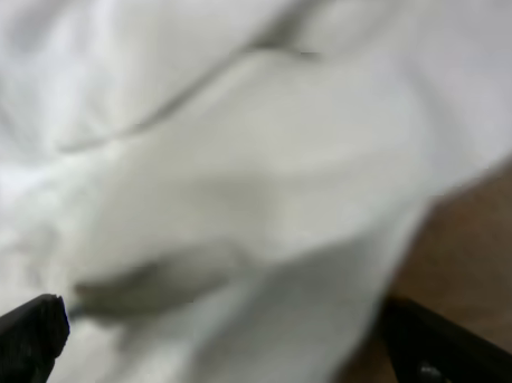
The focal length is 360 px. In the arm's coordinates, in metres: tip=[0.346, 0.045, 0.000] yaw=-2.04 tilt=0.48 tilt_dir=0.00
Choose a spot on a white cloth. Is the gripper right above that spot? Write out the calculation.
White cloth: at (180, 144)
Going straight down, the gripper lands at: (237, 295)
Gap right in the picture ~ -0.019 m
Gap up in the picture ~ 0.046 m
Picture right, in the arm's axes = (cos(yaw), sin(yaw)) = (cos(-2.04), sin(-2.04)) = (-0.452, -0.892)
Picture up, in the arm's axes = (-sin(yaw), cos(yaw)) = (0.892, -0.452)
Move = gap right * picture right + gap up * picture up = -0.019 * (-0.452, -0.892) + 0.046 * (0.892, -0.452) = (0.050, -0.004) m
Goal = tip + move = (0.346, 0.045) + (0.050, -0.004) = (0.396, 0.041) m
Distance to move = sqrt(0.050**2 + (-0.004)**2) = 0.050 m
Lined up (within 0.02 m)? 0.050 >= 0.02, so no
